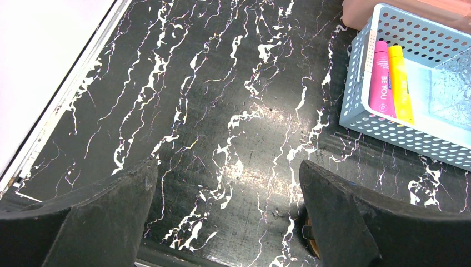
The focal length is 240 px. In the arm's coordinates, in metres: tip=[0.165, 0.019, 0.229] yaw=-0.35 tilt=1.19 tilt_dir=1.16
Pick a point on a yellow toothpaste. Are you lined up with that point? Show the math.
Yellow toothpaste: at (404, 114)
Where the gripper would land if lowered vertically: (208, 192)
Offset right in the picture ≈ 0.342 m
Offset up in the picture ≈ 0.137 m
Picture right, in the arm's axes = (cos(yaw), sin(yaw)) = (cos(-0.35), sin(-0.35)) = (0.939, -0.343)
Picture up, in the arm's axes = (-sin(yaw), cos(yaw)) = (0.343, 0.939)
Move = offset right · picture right + offset up · picture up = 0.342 · (0.939, -0.343) + 0.137 · (0.343, 0.939) = (0.368, 0.011) m
Goal = tip + move = (0.165, 0.019) + (0.368, 0.011) = (0.533, 0.030) m
Length of the move = √(0.368² + 0.011²) = 0.368 m
Lined up (within 0.02 m)? 0.368 ≥ 0.02, so no
